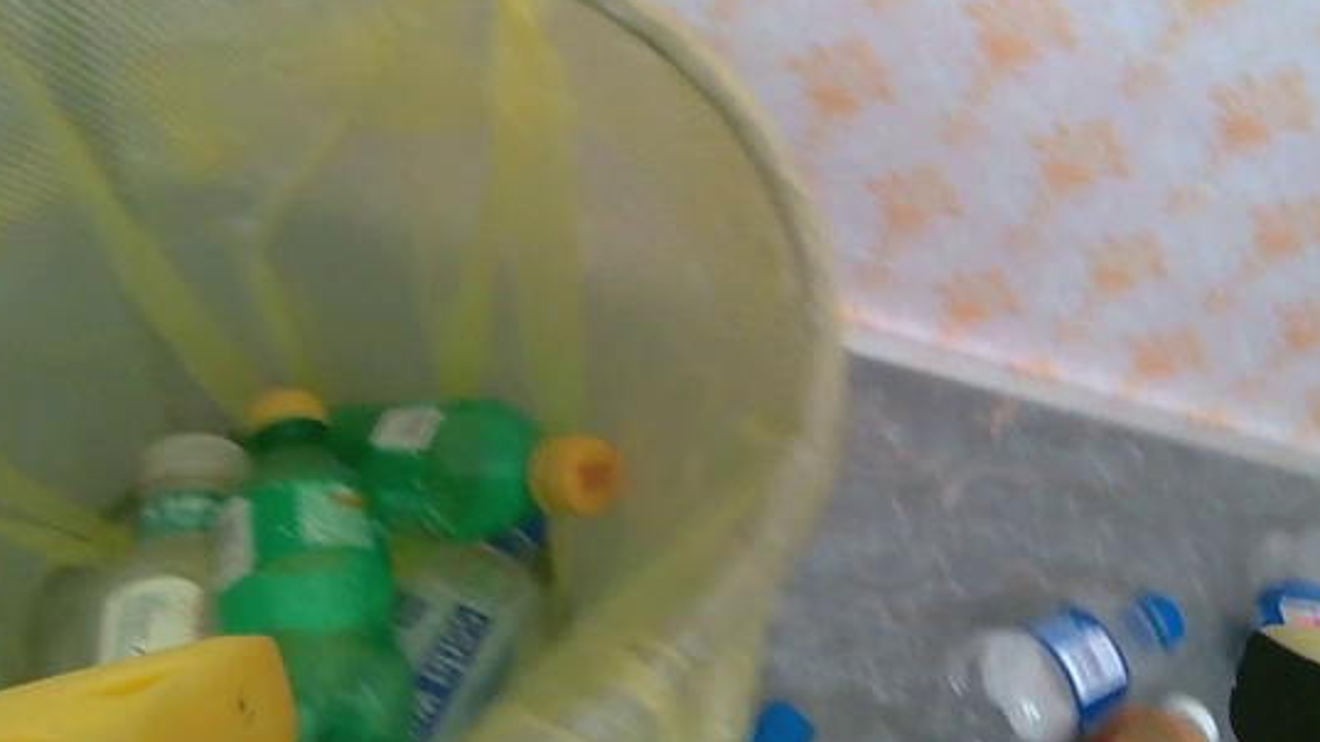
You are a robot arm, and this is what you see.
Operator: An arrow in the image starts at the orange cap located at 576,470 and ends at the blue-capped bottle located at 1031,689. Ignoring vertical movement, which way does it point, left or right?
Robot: Right
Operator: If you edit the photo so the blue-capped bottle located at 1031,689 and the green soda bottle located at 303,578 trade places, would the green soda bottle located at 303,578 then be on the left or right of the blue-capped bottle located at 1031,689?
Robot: Right
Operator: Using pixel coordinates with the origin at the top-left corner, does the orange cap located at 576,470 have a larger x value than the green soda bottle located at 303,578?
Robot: Yes
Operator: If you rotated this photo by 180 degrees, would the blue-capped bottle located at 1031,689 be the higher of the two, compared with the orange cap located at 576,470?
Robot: Yes
